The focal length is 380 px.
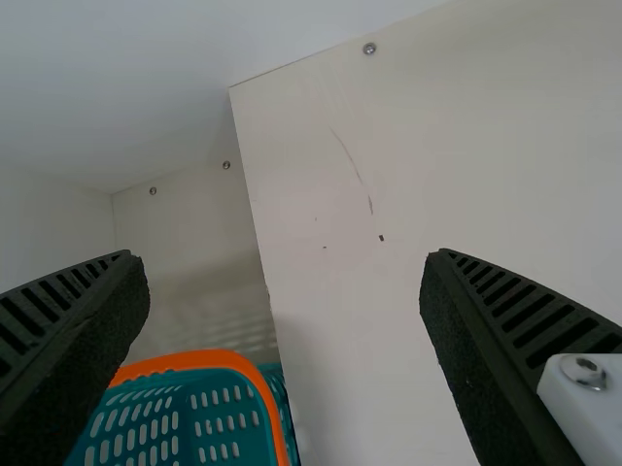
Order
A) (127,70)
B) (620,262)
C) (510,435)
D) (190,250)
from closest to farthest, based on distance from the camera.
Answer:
1. (510,435)
2. (620,262)
3. (127,70)
4. (190,250)

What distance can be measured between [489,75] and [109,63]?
1.259 feet

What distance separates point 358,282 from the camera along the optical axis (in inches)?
14.77

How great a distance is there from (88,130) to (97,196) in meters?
0.187

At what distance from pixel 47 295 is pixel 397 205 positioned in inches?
12.98

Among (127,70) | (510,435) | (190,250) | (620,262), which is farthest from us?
(190,250)

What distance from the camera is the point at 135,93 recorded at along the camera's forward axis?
0.430 metres

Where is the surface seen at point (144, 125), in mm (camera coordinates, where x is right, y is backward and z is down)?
(-218, -493, -133)

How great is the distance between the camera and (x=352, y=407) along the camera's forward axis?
1.162ft

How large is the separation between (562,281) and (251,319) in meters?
0.390

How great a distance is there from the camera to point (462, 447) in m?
0.324

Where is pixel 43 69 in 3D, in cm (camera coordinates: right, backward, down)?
(-26.3, -36.8, -15.5)

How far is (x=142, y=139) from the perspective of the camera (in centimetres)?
52.4

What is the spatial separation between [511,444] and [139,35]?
1.359 feet

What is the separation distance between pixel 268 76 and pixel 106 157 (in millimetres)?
277

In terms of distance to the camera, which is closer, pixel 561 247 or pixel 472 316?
pixel 472 316

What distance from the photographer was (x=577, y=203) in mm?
336

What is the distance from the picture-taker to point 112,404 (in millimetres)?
375

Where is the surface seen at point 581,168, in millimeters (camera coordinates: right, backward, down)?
(246, -340, -53)

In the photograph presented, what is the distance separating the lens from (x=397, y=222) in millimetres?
376

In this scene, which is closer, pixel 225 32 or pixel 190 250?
pixel 225 32

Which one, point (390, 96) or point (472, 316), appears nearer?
point (472, 316)

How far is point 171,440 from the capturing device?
426 mm
